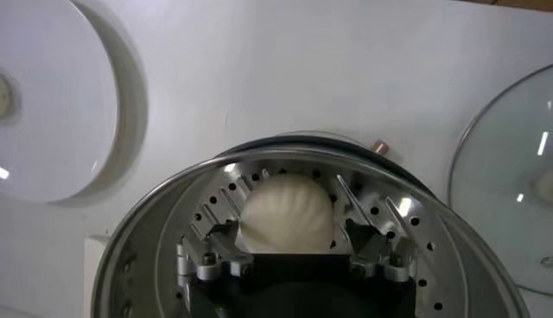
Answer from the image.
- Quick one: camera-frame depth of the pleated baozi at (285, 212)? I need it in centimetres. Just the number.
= 22.8
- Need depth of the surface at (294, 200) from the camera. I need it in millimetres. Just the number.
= 230
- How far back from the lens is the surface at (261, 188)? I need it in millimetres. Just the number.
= 238
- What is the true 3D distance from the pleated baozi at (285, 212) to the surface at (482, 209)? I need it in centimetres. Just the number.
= 28.4
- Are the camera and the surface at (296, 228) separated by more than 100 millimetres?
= yes
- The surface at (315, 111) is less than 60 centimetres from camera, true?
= yes
